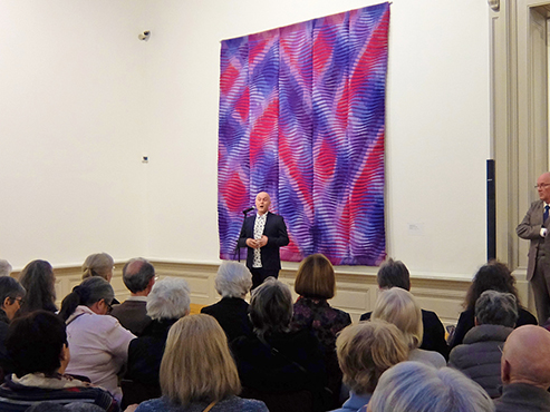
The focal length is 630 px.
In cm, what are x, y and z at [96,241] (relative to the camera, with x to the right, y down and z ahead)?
(-237, 47, 843)

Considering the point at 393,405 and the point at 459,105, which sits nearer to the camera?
the point at 393,405

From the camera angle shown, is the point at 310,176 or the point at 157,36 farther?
the point at 157,36

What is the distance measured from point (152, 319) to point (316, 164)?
4.24 m

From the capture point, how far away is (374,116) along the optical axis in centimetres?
676

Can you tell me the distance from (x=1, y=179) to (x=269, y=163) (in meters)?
3.16

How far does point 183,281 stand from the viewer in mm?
3311

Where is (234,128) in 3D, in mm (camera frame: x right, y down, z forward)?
(-506, -977, 8017)

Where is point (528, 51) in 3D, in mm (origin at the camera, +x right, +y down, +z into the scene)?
(2292, -1398, 5752)

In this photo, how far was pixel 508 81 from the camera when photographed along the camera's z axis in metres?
5.81

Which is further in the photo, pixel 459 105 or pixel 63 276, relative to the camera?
pixel 63 276

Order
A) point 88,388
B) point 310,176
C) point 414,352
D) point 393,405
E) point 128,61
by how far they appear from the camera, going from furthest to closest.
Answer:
point 128,61, point 310,176, point 414,352, point 88,388, point 393,405

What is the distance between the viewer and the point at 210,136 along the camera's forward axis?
835 cm

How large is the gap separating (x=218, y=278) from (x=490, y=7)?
3.96m

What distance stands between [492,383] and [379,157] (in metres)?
4.31

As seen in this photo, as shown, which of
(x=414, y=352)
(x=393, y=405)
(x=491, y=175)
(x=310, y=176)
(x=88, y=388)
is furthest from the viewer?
(x=310, y=176)

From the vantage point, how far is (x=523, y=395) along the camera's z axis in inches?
70.6

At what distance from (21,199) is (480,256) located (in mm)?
5313

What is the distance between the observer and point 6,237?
296 inches

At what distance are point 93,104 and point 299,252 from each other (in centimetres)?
346

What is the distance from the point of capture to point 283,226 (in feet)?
22.3

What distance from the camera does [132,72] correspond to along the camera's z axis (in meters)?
8.91

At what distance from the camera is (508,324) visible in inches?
113
